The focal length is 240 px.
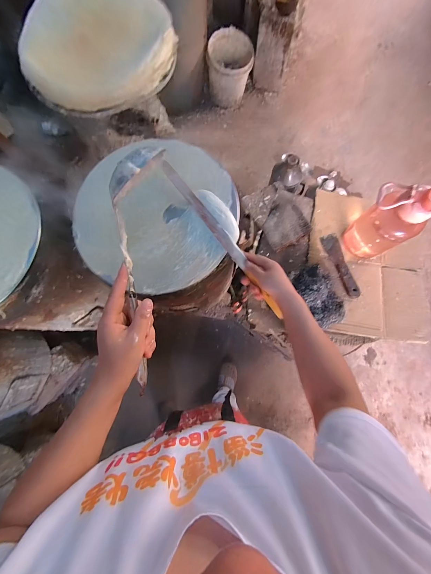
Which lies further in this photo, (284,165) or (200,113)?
(200,113)

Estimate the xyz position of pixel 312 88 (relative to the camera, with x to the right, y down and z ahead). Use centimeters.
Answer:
(69.0, -140.6, 174.5)

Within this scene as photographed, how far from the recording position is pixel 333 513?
18.4 cm

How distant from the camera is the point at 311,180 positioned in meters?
1.50

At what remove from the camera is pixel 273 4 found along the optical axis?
139.9 cm

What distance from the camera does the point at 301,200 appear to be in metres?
0.69

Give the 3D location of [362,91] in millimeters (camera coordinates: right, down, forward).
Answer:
(1016, -1346, 1682)

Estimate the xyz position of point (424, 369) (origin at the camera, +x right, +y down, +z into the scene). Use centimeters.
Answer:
(114.6, 45.7, 127.9)

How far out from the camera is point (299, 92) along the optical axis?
176.1 cm

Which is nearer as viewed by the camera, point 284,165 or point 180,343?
point 284,165

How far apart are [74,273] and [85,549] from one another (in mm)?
596

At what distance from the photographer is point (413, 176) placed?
1527 mm

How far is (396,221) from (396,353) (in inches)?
45.69

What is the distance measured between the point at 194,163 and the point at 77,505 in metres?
0.62

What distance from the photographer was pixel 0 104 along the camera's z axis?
63.63 inches

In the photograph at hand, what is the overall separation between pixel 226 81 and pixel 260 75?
0.31m

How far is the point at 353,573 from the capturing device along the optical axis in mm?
154

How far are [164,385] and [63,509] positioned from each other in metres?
1.14

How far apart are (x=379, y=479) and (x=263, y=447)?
120 millimetres

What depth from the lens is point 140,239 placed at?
1.814ft

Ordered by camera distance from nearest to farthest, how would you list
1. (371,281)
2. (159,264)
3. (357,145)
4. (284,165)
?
(159,264) < (371,281) < (284,165) < (357,145)

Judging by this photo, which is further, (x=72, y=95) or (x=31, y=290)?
(x=72, y=95)

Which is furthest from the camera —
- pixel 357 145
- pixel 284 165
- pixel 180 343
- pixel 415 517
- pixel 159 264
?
pixel 357 145
